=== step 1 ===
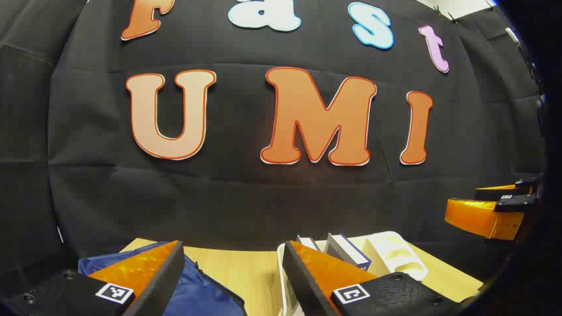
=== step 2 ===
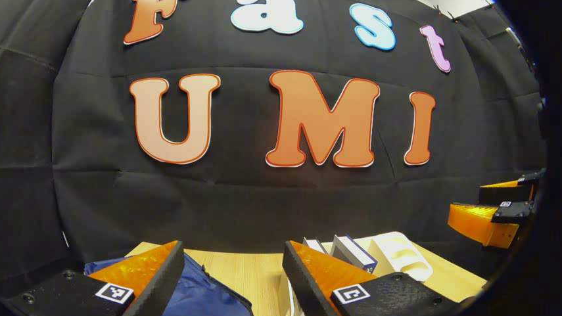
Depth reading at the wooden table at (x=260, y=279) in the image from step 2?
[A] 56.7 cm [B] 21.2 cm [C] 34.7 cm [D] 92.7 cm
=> A
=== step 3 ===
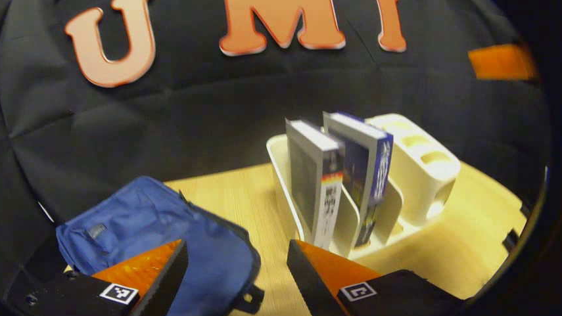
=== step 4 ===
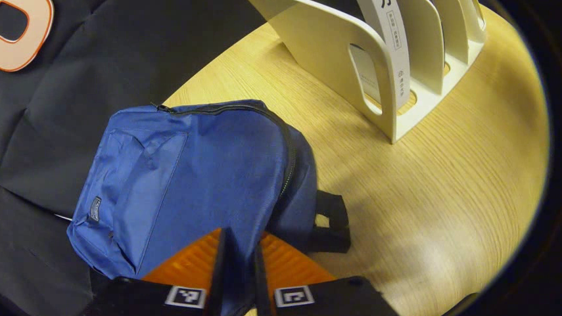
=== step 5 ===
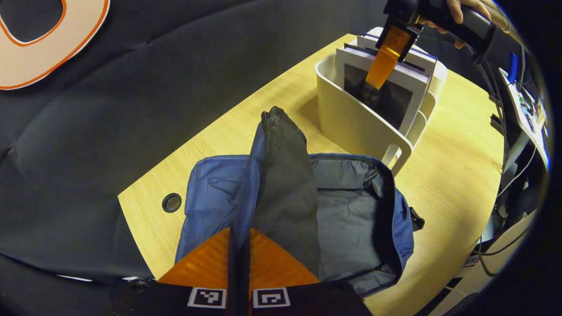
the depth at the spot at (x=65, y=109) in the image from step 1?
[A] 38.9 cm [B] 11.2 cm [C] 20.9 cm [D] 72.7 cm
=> A
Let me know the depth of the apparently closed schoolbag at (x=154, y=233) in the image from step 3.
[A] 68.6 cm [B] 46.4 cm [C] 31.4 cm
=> C
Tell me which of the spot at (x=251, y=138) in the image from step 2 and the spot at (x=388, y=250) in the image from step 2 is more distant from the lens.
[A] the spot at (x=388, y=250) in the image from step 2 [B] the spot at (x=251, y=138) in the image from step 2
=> B
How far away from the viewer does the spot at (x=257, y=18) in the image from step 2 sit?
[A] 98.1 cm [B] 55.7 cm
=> B
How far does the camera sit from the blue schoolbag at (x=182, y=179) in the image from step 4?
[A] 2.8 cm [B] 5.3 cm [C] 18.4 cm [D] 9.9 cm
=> C
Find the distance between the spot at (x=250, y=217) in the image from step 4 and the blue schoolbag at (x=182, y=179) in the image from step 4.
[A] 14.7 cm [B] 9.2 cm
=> B
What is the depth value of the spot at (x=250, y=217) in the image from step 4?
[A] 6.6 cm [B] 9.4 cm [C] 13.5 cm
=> C
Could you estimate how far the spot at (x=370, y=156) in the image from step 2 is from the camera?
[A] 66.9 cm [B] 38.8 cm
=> A
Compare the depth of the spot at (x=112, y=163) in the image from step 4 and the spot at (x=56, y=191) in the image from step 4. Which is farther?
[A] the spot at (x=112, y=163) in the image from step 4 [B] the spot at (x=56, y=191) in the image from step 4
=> B
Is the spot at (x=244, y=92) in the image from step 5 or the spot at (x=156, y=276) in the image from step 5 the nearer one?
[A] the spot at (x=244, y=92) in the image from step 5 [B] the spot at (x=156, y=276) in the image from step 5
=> B
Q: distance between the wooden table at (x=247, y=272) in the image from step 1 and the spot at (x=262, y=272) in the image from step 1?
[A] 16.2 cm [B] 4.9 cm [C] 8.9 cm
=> B
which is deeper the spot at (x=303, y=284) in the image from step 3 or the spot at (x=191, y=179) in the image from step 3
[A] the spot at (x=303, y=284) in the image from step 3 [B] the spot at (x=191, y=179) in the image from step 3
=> B
